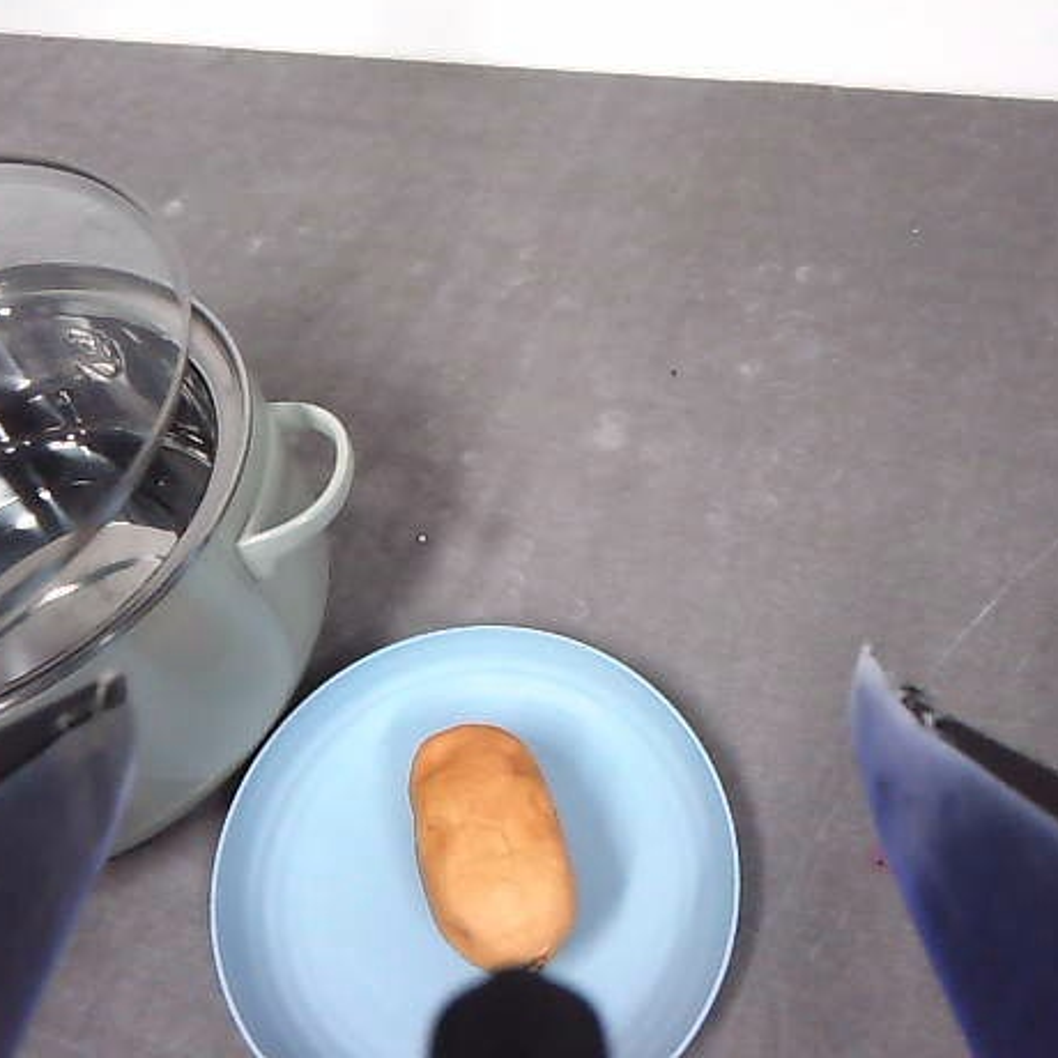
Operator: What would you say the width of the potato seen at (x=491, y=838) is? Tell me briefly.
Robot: Edge to edge, the potato seen at (x=491, y=838) spans 5.3cm.
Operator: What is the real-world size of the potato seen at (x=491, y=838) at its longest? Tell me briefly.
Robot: Tip to tip, the potato seen at (x=491, y=838) measures about 8.7cm.
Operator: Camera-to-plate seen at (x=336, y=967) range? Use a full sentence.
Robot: The plate seen at (x=336, y=967) appears at a camera distance of 39.8cm.
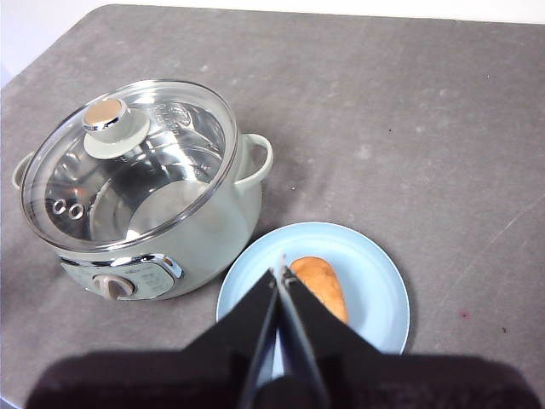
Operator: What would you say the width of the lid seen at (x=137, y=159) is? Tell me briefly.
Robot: Edge to edge, the lid seen at (x=137, y=159) spans 14.7cm.
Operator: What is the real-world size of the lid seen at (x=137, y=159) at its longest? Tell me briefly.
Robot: Tip to tip, the lid seen at (x=137, y=159) measures about 23.1cm.
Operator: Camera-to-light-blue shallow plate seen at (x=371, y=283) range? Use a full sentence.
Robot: The light-blue shallow plate seen at (x=371, y=283) appears at a camera distance of 42.8cm.
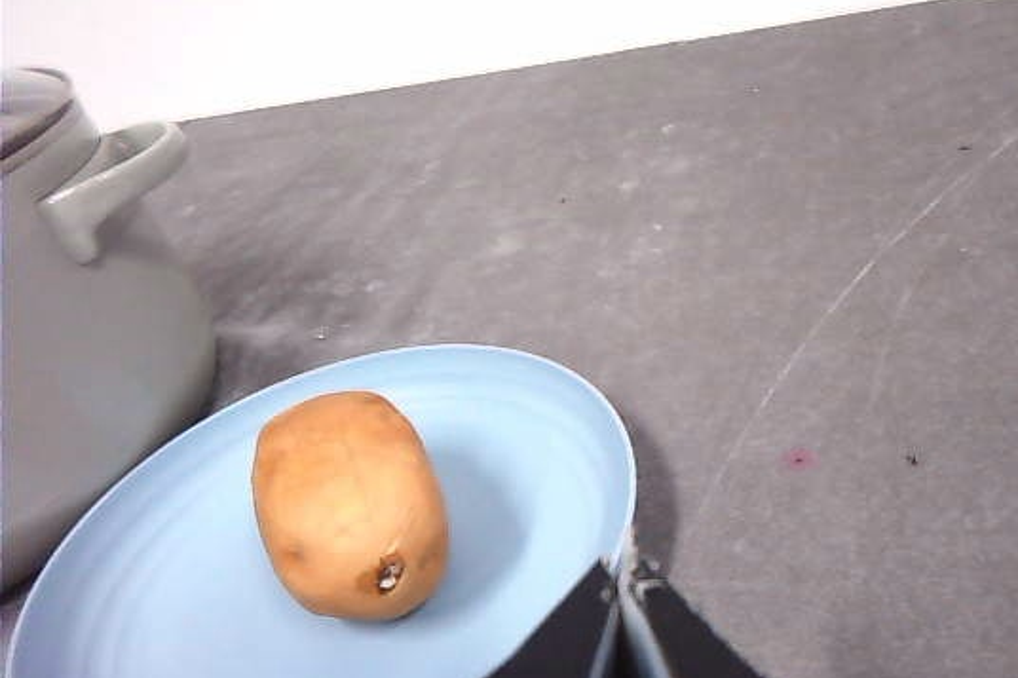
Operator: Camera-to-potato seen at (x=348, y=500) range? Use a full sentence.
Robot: The potato seen at (x=348, y=500) appears at a camera distance of 24.0cm.
